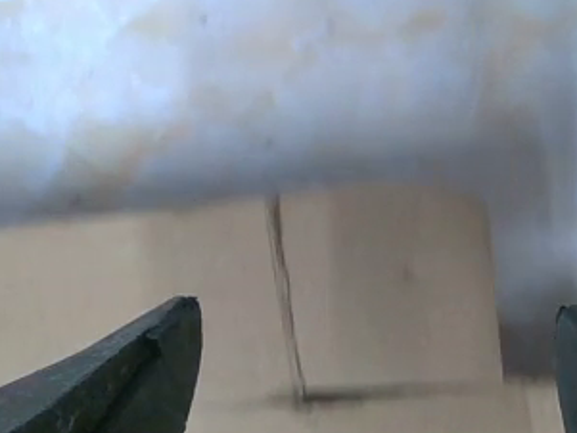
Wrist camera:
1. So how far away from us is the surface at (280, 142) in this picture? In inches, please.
~10.6 in.
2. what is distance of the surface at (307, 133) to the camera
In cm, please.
~26.6 cm.
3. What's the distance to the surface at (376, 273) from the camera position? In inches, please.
~7.8 in.
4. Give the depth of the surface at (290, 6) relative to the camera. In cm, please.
~26.4 cm.
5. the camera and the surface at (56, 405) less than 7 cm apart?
No.
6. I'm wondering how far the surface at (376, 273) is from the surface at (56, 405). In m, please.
~0.118 m.
